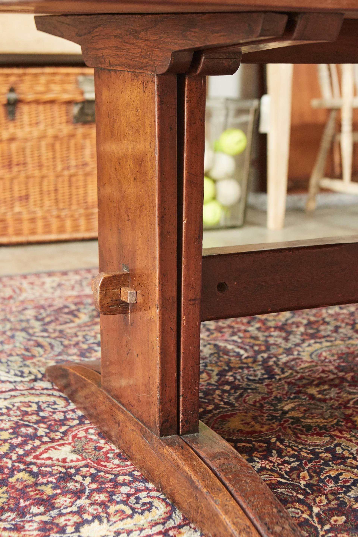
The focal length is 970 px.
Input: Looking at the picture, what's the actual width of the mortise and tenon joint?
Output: 0.06 metres
